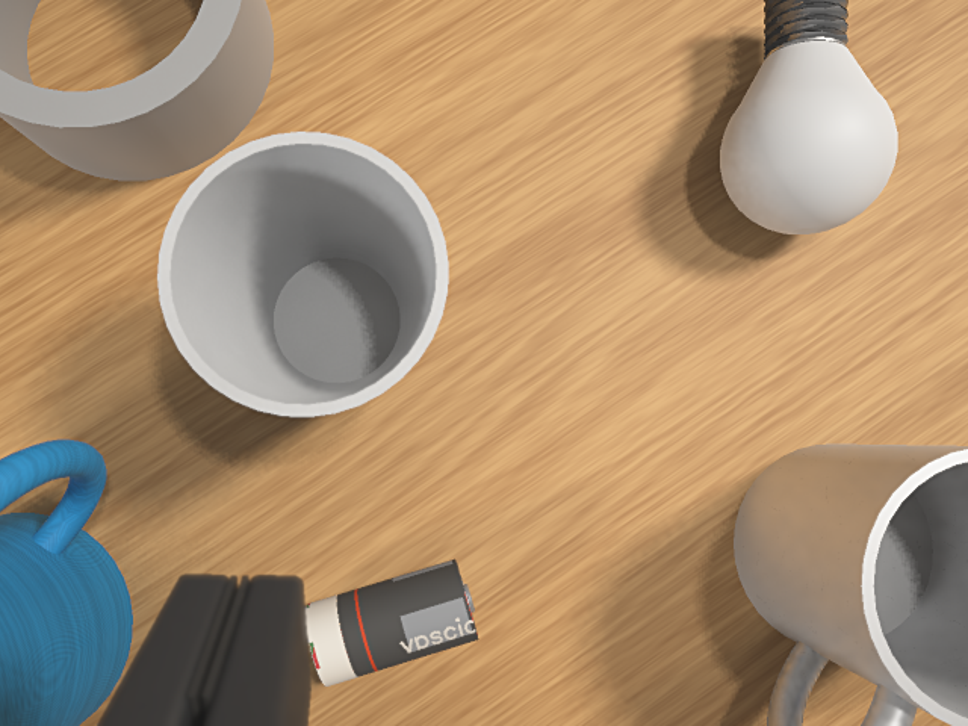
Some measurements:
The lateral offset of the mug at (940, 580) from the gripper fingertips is 19.3 centimetres right.
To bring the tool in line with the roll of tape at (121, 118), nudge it left.
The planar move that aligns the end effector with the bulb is 13.6 centimetres right and 4.6 centimetres up.
